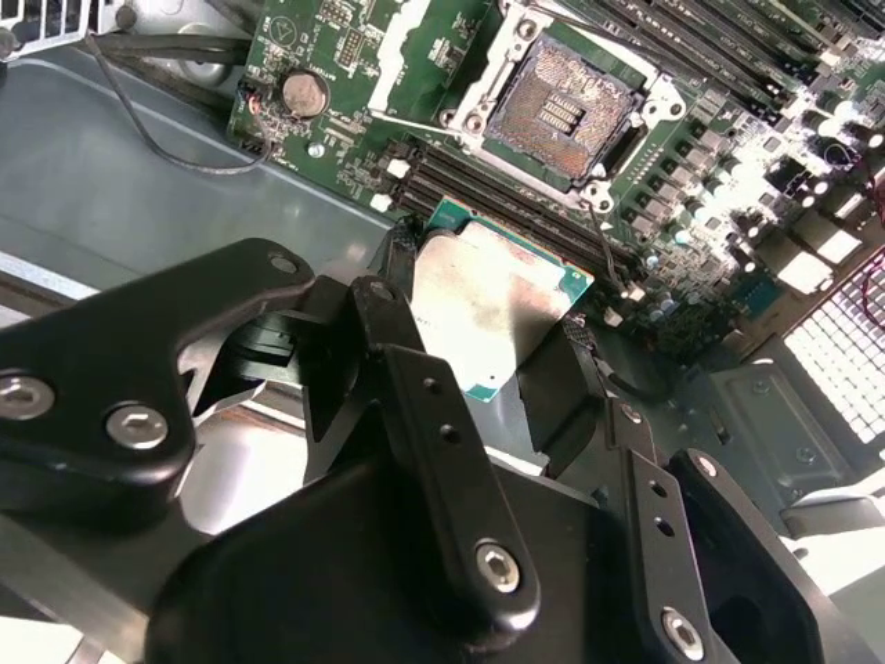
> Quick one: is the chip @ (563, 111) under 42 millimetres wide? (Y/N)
N.
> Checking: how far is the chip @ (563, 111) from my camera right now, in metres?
0.263 metres.
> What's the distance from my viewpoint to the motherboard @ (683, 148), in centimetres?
27.1 centimetres.
